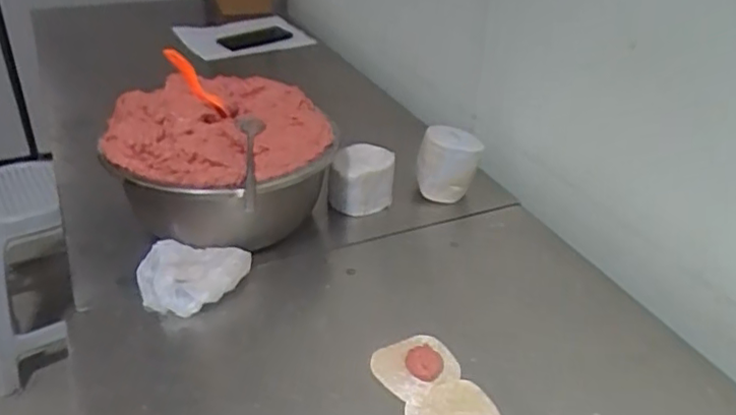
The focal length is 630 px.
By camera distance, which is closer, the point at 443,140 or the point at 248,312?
the point at 248,312

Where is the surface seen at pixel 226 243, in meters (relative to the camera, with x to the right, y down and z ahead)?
(-0.169, 0.043, 0.755)

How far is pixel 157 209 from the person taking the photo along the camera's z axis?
71.8 cm

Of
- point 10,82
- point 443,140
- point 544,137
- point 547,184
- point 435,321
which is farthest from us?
point 10,82

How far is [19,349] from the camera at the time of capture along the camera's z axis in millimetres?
1516

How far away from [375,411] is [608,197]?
67.6 centimetres

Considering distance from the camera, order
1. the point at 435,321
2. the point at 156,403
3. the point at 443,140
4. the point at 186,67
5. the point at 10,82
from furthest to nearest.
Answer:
the point at 10,82 → the point at 443,140 → the point at 186,67 → the point at 435,321 → the point at 156,403

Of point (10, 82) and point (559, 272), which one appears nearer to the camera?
point (559, 272)

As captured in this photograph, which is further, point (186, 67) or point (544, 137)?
point (544, 137)

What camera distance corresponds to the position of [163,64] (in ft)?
5.305

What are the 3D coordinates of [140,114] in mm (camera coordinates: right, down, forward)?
(-276, -113, 770)

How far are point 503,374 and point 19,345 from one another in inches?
51.76

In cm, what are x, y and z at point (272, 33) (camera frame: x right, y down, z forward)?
(-23.2, -42.5, 154.5)

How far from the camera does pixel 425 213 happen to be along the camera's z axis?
920 millimetres

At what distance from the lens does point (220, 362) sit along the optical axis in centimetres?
65.4

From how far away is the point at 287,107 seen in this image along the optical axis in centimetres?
84.5

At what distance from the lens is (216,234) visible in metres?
0.753

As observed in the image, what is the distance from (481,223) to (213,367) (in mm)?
396

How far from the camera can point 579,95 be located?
81.8cm

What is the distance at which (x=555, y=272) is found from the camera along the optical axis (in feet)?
2.605

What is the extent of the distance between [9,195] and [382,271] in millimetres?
1150

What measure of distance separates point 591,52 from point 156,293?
0.535 meters

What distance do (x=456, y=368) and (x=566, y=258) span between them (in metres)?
0.263
